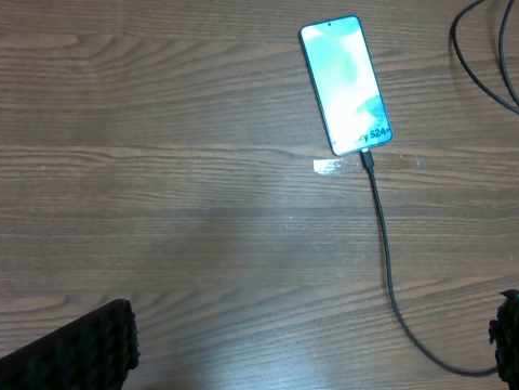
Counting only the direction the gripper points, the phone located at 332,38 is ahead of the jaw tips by 15.0 inches.
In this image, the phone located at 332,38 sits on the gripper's right.
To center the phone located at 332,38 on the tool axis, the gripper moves 1.2 inches right and 2.2 inches up.
